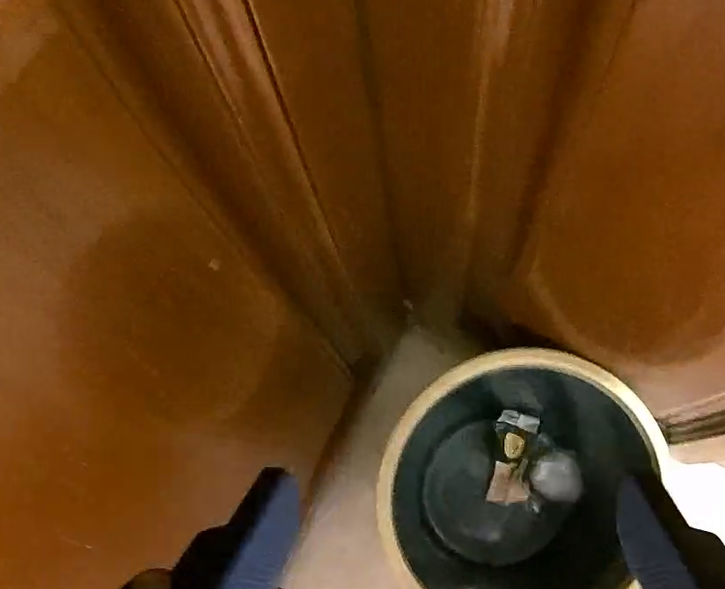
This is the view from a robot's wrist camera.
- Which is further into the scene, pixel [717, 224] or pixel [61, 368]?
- pixel [717, 224]
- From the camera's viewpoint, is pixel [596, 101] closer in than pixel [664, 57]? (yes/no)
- no
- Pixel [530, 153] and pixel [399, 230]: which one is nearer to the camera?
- pixel [530, 153]
